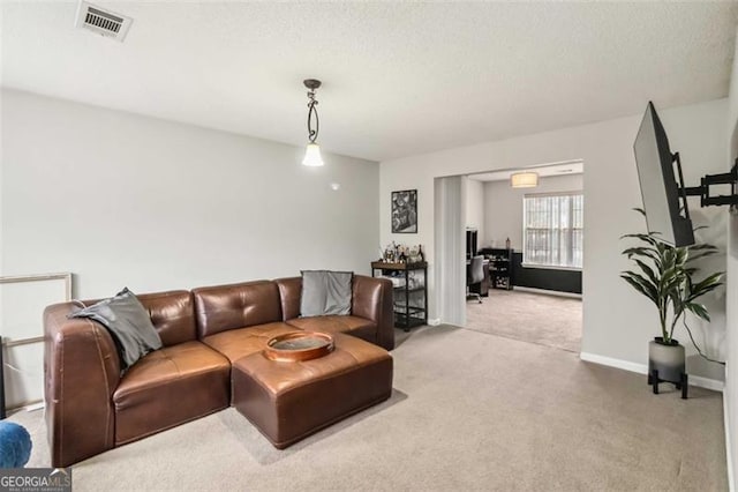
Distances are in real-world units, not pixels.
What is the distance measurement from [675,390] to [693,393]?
0.41ft

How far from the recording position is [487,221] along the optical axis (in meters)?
8.65

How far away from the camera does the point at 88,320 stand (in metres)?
2.25

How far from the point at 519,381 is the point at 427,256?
225cm

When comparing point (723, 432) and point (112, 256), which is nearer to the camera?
point (723, 432)

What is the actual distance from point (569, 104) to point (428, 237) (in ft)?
8.05

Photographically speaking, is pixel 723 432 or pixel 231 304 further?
pixel 231 304

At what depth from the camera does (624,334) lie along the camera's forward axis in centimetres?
345

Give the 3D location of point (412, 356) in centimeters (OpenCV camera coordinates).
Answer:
(47, 119, 381)

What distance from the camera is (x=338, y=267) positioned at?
501 cm

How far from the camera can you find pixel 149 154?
3.36 m

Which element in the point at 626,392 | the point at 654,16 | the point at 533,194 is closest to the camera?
the point at 654,16

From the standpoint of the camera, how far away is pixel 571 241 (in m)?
7.37

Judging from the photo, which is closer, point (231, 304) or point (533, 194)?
point (231, 304)

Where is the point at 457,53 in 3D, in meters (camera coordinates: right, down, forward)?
(0.55, -1.19, 2.17)

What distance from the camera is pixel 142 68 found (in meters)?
2.38

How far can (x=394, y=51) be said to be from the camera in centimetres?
214

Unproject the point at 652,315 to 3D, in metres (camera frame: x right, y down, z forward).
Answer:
(2.66, 0.66, 3.30)

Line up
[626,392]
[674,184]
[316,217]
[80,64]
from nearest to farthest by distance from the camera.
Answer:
[674,184]
[80,64]
[626,392]
[316,217]

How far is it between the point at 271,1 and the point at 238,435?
2554 mm

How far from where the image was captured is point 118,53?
2182 mm

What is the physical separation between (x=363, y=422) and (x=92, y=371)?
5.71 feet

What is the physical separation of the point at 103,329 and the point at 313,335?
143cm
